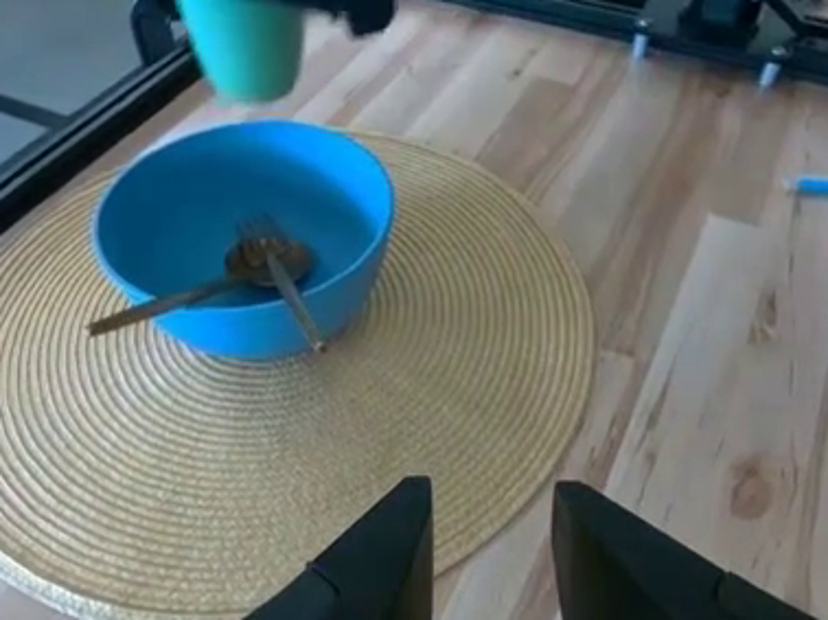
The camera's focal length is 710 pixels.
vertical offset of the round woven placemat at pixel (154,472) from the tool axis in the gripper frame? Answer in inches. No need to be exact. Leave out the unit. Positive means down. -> 4
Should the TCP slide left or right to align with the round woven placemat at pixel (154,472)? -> left
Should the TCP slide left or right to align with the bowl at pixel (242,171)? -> left
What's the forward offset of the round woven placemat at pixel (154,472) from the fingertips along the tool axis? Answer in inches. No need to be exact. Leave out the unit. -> 9
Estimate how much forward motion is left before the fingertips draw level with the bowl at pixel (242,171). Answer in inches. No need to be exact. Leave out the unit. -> 14
